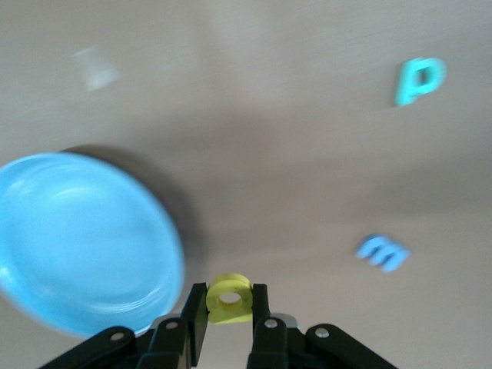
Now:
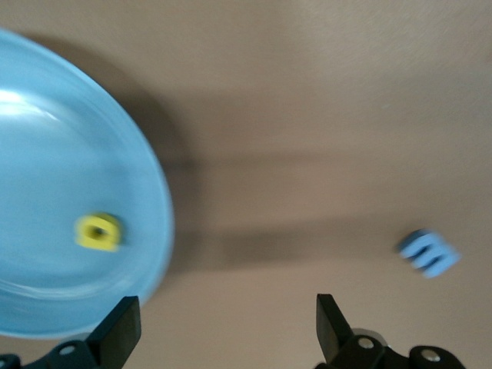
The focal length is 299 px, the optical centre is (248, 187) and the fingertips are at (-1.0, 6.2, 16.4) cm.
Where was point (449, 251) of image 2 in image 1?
[397, 250]
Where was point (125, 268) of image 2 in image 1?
[156, 285]
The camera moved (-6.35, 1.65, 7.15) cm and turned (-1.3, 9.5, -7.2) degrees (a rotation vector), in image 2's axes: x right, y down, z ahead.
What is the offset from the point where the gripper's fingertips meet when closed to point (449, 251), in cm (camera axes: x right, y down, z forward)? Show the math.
In image 1: (397, 250)
Lens distortion: small
Without the rotation = (397, 250) rotated by (1.3, -9.5, 7.2) degrees = (331, 253)
Parallax in x = 331 − 449 = -118 px
Pixels from centre = 331 − 248 = 83 px
Depth = (focal length × move right − pixels from centre × move ahead) / parallax = (299 × (-6.35) − 83 × 7.15) / (-118) = (-1898.65 − 593.45) / (-118) = -2492.1 / (-118) = 21.1 cm
Right of the camera = (x − centre x) × depth / focal length = (449 − 248) × 21.1 / 299 = 14.2 cm
Down from the camera = (y − centre y) × depth / focal length = (251 − 187) × 21.1 / 299 = 4.5 cm
From the fingertips = (right, down, depth) − fingertips = (14.2, 4.5, 21.1) − (-1.0, 6.2, 16.4) = (15.2, -1.7, 4.7) cm
Between the fingers? no
